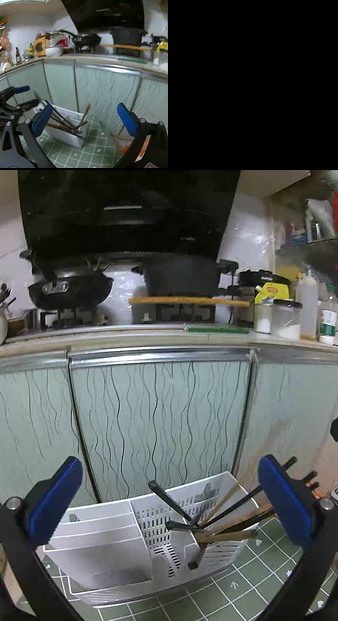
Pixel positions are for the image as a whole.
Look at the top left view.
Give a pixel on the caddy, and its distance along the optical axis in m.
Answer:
(65, 135), 0.230 m

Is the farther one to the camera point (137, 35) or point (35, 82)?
point (35, 82)

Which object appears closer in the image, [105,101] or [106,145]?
[106,145]

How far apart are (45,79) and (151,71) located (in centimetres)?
99.1

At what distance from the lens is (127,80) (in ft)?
1.314

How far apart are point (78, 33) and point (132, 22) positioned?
2.484ft

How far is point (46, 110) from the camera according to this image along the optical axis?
92mm

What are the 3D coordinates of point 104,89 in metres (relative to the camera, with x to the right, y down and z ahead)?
(0.136, 0.037, 0.506)

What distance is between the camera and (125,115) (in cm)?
8.7

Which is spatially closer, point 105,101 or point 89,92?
point 105,101

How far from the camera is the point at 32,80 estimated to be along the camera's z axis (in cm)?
72.0

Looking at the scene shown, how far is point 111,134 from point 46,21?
2.039 m

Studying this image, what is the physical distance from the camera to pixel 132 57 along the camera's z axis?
0.462 metres

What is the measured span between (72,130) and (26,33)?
57.86 inches

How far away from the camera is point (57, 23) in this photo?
1122mm

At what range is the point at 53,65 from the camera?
0.701m

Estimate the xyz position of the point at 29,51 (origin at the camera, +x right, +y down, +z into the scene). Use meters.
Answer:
(-0.887, -0.520, 1.005)

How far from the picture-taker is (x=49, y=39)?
0.872 metres
